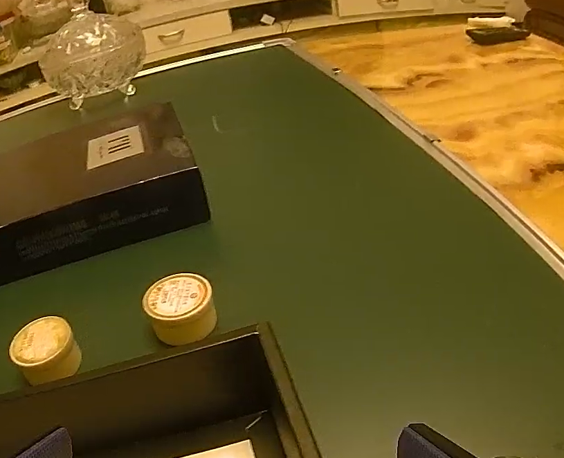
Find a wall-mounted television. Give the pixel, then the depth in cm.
I can't see the wall-mounted television here.

